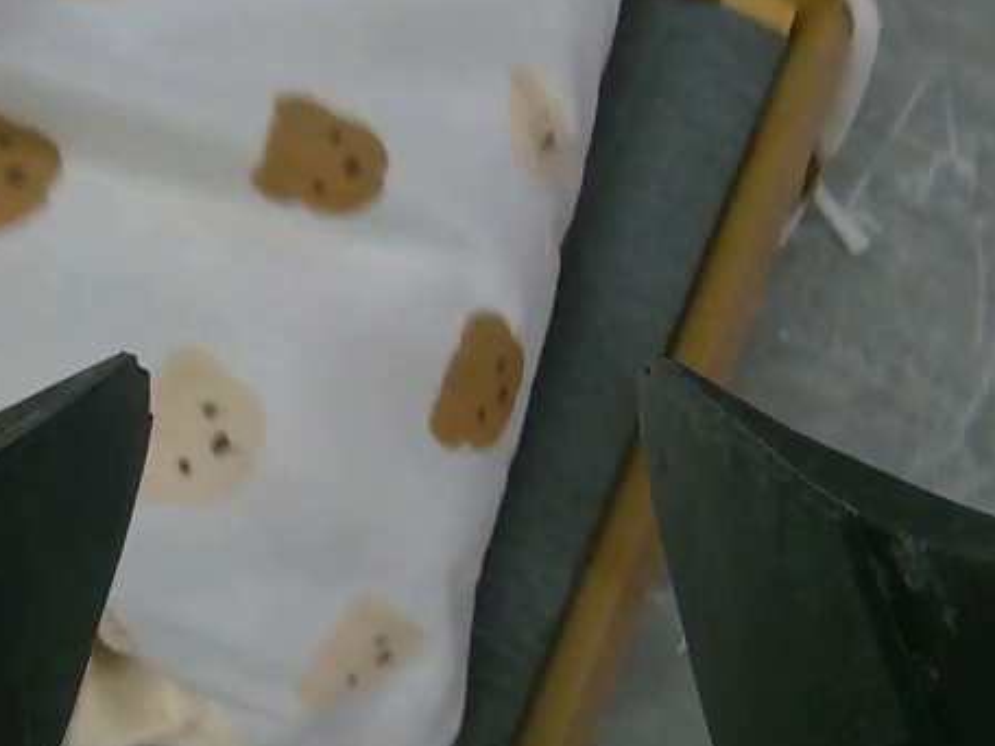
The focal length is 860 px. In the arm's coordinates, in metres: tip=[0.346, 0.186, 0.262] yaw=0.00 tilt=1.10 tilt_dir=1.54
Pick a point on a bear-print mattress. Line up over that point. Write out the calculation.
Bear-print mattress: at (195, 66)
Going straight down, the gripper lands at: (390, 408)
Gap right in the picture ≈ -0.052 m
Gap up in the picture ≈ 0.085 m
Picture right, in the arm's axes = (cos(yaw), sin(yaw)) = (cos(0.00), sin(0.00)) = (1.000, 0.000)
Picture up, in the arm's axes = (-sin(yaw), cos(yaw)) = (0.000, 1.000)
Move = gap right × picture right + gap up × picture up = -0.052 × (1.000, 0.000) + 0.085 × (0.000, 1.000) = (-0.052, 0.085) m
Goal = tip + move = (0.346, 0.186) + (-0.052, 0.085) = (0.294, 0.271) m
Length of the move = √((-0.052)² + 0.085²) = 0.100 m
Lined up to begin with (within 0.02 m)? 0.100 ≥ 0.02, so no
